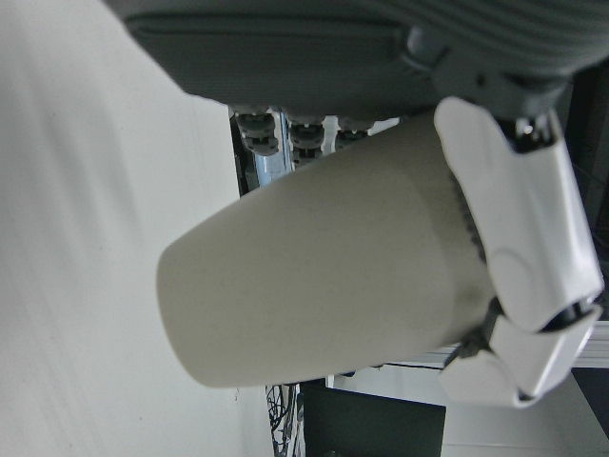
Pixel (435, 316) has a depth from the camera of 10.5 cm.
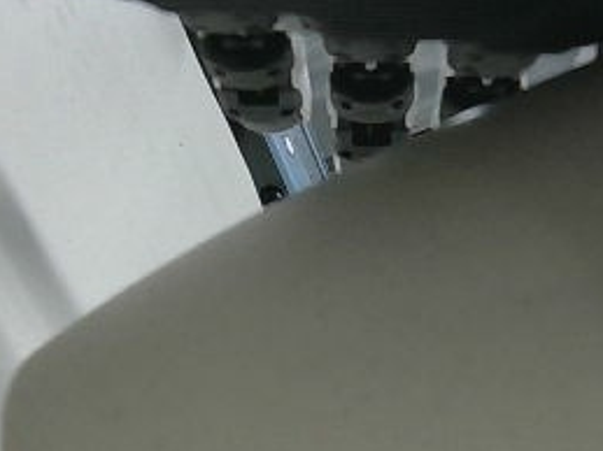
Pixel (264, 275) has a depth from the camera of 12.2 cm.
